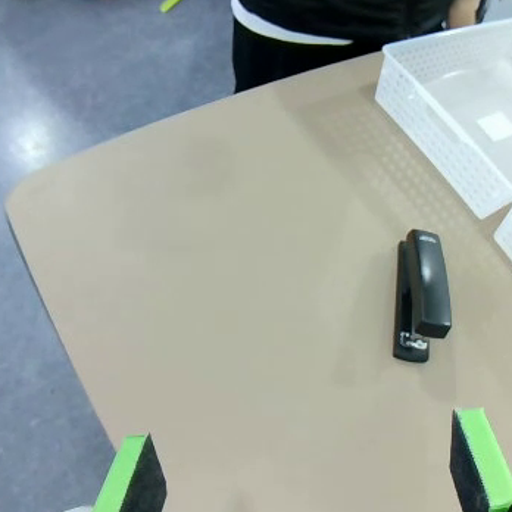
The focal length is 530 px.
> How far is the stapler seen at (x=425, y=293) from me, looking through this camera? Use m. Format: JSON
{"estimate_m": 0.428}
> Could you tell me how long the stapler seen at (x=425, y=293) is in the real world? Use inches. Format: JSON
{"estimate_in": 4.7}
